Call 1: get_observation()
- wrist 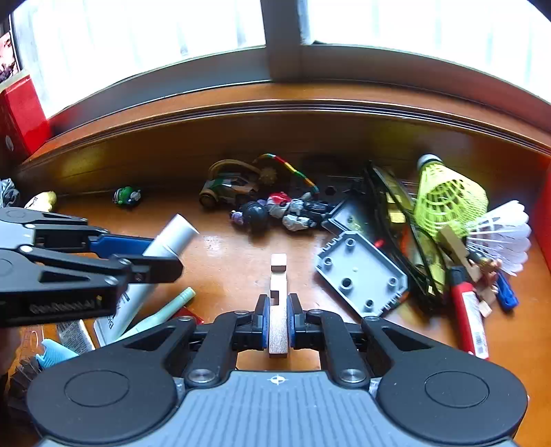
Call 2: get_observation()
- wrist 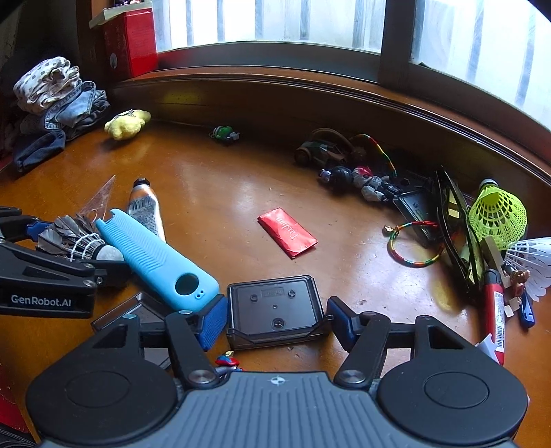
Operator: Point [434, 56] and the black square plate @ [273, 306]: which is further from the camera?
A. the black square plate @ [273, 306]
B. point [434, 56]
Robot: B.
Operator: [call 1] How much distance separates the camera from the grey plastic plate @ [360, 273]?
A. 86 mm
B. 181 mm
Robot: B.
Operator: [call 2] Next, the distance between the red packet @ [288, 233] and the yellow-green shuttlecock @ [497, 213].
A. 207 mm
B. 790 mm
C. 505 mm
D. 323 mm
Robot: A.
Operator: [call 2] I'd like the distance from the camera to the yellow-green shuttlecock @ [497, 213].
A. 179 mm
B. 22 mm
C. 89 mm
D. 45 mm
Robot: A.
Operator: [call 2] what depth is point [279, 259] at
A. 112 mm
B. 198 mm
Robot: B.
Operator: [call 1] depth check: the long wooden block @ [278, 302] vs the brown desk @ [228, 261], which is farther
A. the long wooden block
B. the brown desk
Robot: B.
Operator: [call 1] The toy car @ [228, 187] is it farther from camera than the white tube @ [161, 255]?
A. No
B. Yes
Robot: B.
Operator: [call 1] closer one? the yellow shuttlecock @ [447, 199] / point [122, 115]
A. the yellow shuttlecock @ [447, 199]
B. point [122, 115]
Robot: A.
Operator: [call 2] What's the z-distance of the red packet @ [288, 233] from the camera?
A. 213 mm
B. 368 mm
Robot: A.
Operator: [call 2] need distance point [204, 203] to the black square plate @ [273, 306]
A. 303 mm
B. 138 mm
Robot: B.
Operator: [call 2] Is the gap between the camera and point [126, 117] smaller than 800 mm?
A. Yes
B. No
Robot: A.
